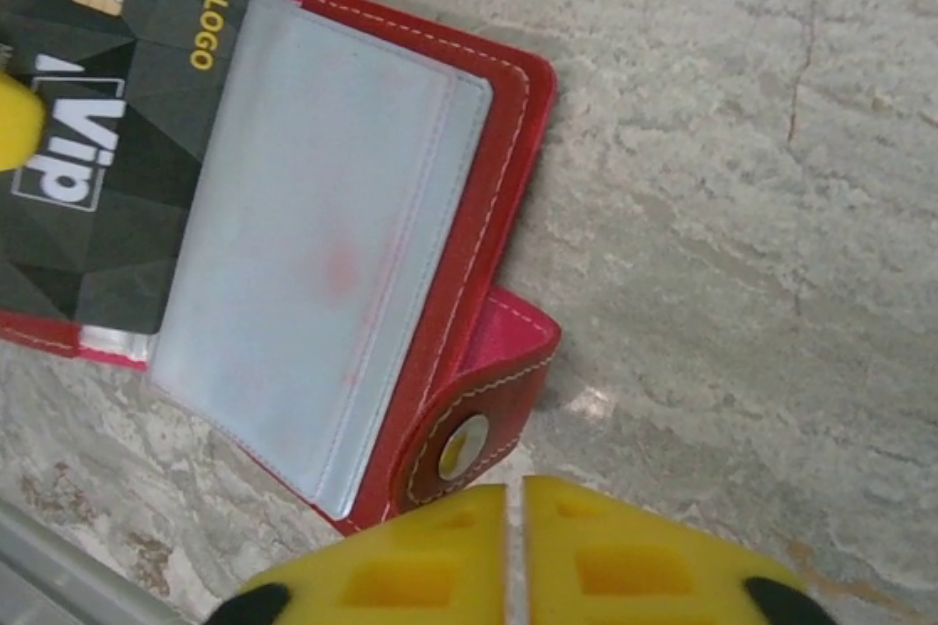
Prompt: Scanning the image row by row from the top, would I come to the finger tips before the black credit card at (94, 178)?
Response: no

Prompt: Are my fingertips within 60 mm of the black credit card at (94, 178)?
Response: no

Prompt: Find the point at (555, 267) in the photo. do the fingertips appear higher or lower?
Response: lower

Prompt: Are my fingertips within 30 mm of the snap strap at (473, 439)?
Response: yes

